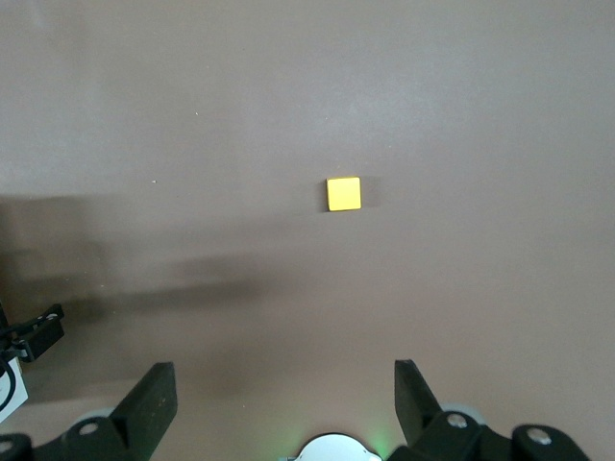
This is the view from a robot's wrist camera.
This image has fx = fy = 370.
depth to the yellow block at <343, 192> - 59.7cm.
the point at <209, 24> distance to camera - 59.1cm.
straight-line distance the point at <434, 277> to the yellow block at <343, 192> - 23.4cm.
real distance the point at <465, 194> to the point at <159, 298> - 57.7cm.
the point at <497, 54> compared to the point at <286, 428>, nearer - The point at <497, 54>.
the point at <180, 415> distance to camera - 72.9cm.
